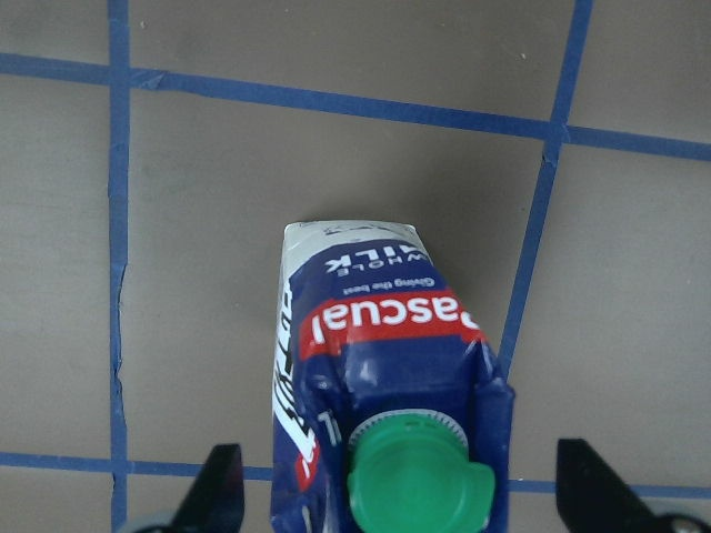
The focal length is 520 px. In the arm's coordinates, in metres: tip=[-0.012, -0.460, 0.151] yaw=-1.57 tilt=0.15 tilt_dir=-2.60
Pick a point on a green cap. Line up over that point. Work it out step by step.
Green cap: pixel (421, 488)
Going straight down, the gripper lands at: (357, 301)
Error right in the image ≈ 0.001 m
Error up in the image ≈ 0.015 m (measured parallel to the ground, though from here the point appears below the landing spot)
Image right, in the arm's axes = (cos(yaw), sin(yaw)) = (cos(-1.57), sin(-1.57)) = (0.001, -1.000)
Image up, in the arm's axes = (-sin(yaw), cos(yaw)) = (1.000, 0.001)
Move = error right × image right + error up × image up = 0.001 × (0.001, -1.000) + 0.015 × (1.000, 0.001) = (0.015, -0.001) m
New position = tip + move = (-0.012, -0.460) + (0.015, -0.001) = (0.003, -0.461) m
Distance to move = √(0.015² + (-0.001)²) = 0.015 m
Already lined up (within 0.02 m)? 0.015 < 0.02, so yes
